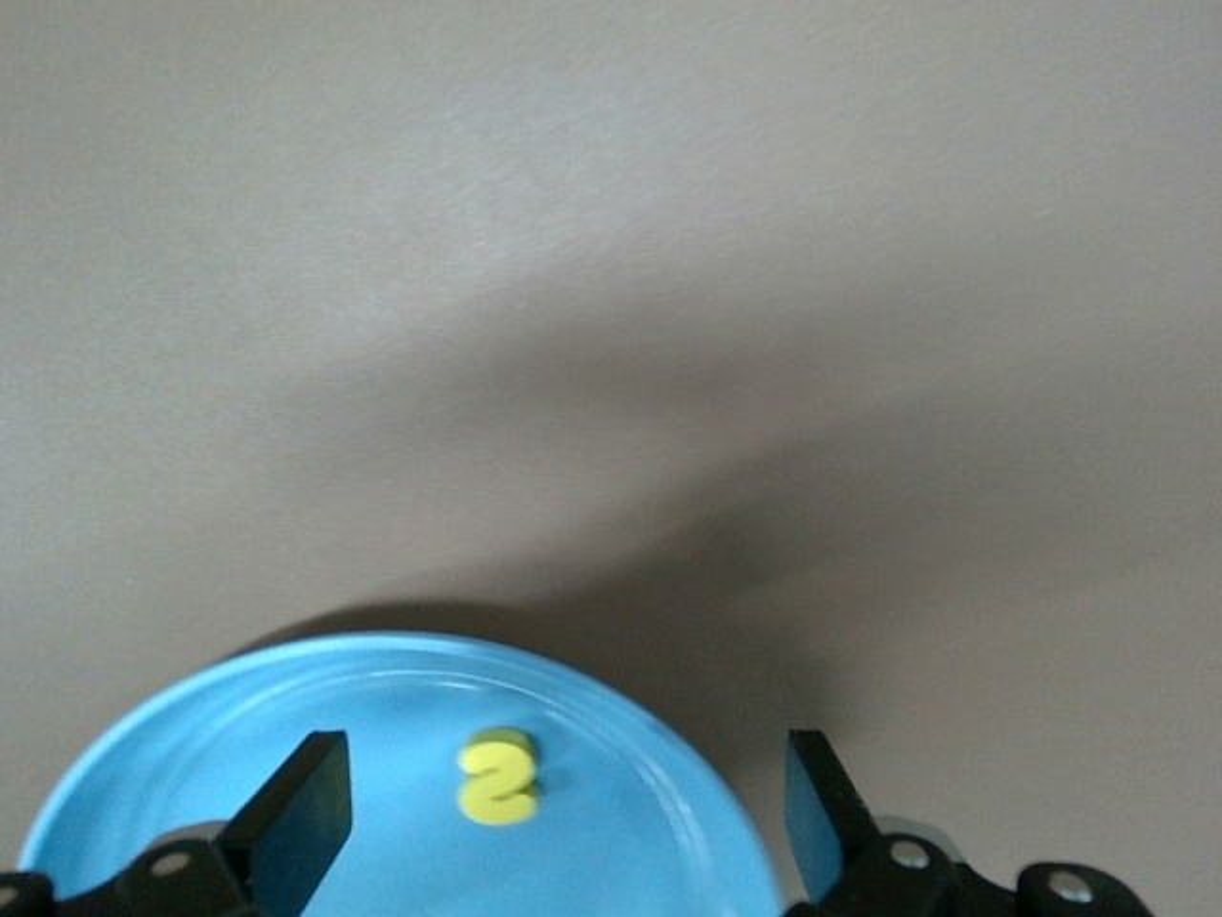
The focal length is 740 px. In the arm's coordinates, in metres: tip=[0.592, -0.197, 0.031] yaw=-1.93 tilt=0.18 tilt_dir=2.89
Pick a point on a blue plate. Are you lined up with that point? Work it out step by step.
Blue plate: pixel (634, 830)
Where the gripper would land: (573, 695)
Gap right in the image ≈ 0.014 m
Gap up in the image ≈ -0.047 m
Image right, in the arm's axes = (cos(yaw), sin(yaw)) = (cos(-1.93), sin(-1.93)) = (-0.352, -0.936)
Image up, in the arm's axes = (-sin(yaw), cos(yaw)) = (0.936, -0.352)
Move = gap right · image right + gap up · image up = 0.014 · (-0.352, -0.936) + (-0.047) · (0.936, -0.352) = (-0.049, 0.003) m
Target = tip + move = (0.592, -0.197) + (-0.049, 0.003) = (0.543, -0.194) m
Length of the move = √((-0.049)² + 0.003²) = 0.049 m
Lined up (within 0.02 m)? 0.049 ≥ 0.02, so no
